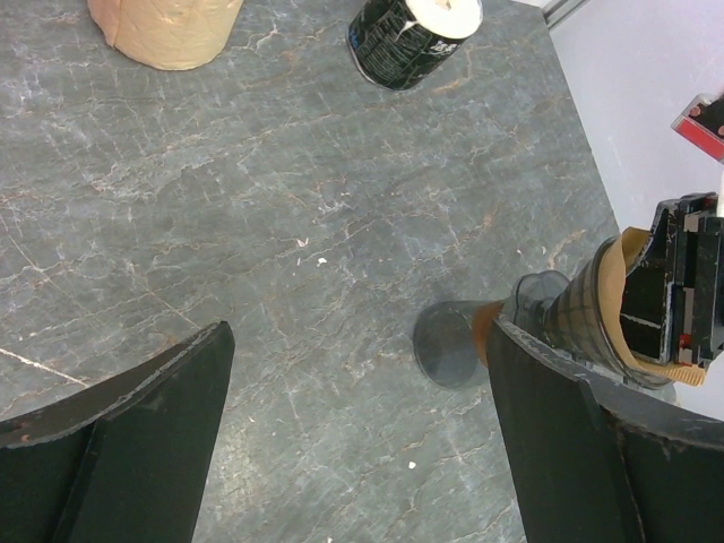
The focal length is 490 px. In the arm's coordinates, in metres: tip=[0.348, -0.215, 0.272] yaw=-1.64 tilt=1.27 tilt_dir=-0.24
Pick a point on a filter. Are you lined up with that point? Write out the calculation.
Filter: pixel (405, 33)
Spot straight below the gripper: (191, 402)
Offset right in the image ≈ 0.142 m
Offset up in the image ≈ 0.347 m
Image right, in the arm's axes = (cos(yaw), sin(yaw)) = (cos(-1.64), sin(-1.64)) = (-0.069, -0.998)
Image up, in the arm's axes = (-sin(yaw), cos(yaw)) = (0.998, -0.069)
Move = offset right * image right + offset up * image up = 0.142 * (-0.069, -0.998) + 0.347 * (0.998, -0.069) = (0.337, -0.166) m
Goal = tip + move = (0.348, -0.215) + (0.337, -0.166) = (0.685, -0.381) m
Length of the move = sqrt(0.337^2 + (-0.166)^2) = 0.376 m
Lined up (within 0.02 m)? 0.376 >= 0.02, so no
